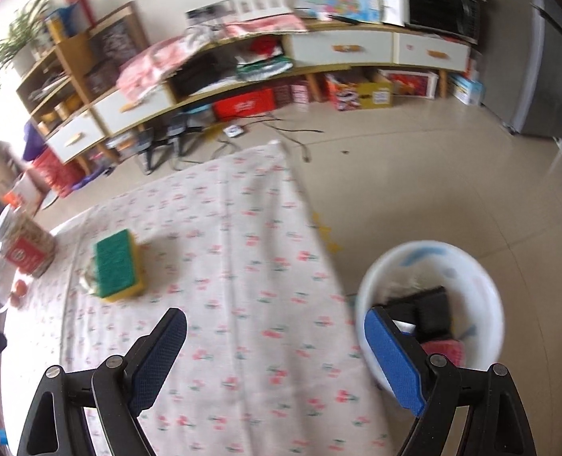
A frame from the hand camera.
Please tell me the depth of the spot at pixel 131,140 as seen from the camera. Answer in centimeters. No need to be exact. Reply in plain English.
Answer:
Looks like 103 centimeters.
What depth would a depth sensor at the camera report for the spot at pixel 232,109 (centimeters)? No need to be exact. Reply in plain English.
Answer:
It's roughly 105 centimeters from the lens.
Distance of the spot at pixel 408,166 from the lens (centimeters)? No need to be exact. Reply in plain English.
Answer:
Maybe 75 centimeters.
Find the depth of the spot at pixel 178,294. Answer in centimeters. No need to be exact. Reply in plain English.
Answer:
Roughly 26 centimeters from the viewpoint.
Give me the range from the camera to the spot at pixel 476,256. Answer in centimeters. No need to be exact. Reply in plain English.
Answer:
52 centimeters, roughly.
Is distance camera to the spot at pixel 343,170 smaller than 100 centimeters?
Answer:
yes
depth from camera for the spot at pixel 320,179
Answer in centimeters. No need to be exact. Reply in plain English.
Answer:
The camera is 76 centimeters from the spot at pixel 320,179.
